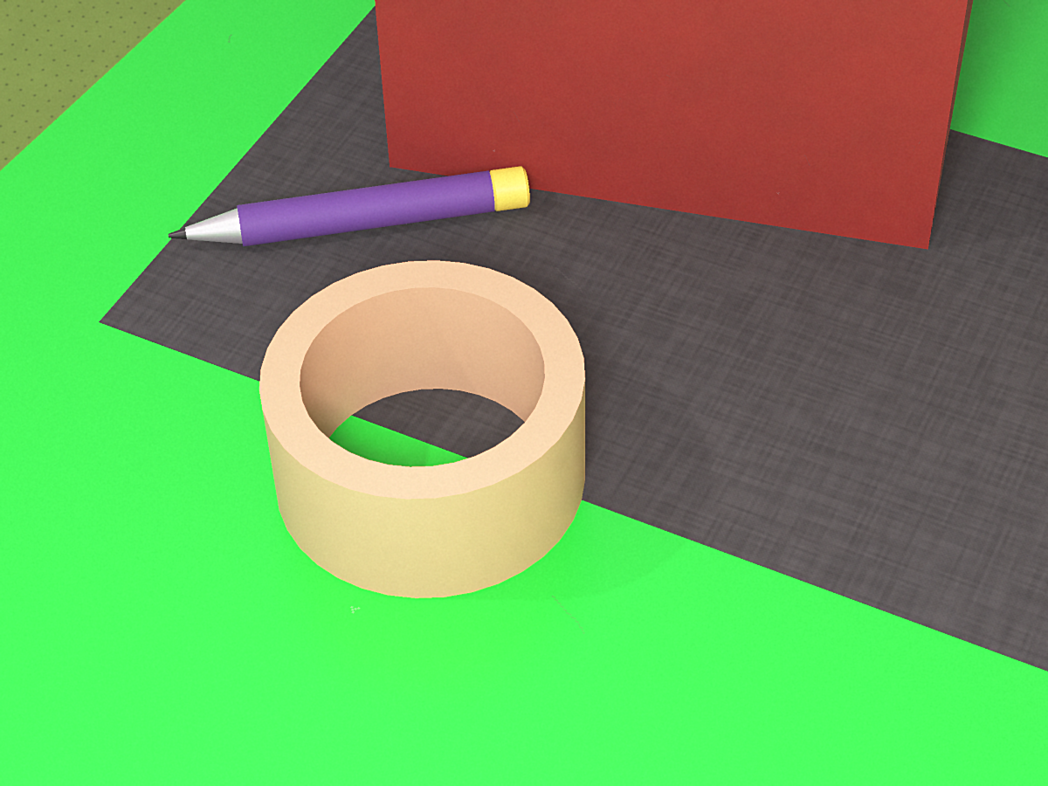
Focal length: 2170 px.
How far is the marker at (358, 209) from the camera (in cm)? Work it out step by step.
Physical size ~ 13.0 cm
Opposite edges: (169, 235), (528, 186)
Apparent size = sqrt((528 - 169)**2 + (235 - 186)**2) = 362 px
Distance from the camera = focal length * physical size / apparent size = 2170 * 13.0 / 362 = 77.9 cm
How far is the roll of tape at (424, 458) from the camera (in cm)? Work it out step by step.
Physical size ~ 11.1 cm
Opposite edges: (417, 261), (429, 597)
Apparent size = sqrt((429 - 417)**2 + (597 - 261)**2) = 336 px
Distance from the camera = focal length * physical size / apparent size = 2170 * 11.1 / 336 = 71.7 cm
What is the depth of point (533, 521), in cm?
66.7
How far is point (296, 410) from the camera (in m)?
0.66
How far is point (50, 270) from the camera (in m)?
0.78
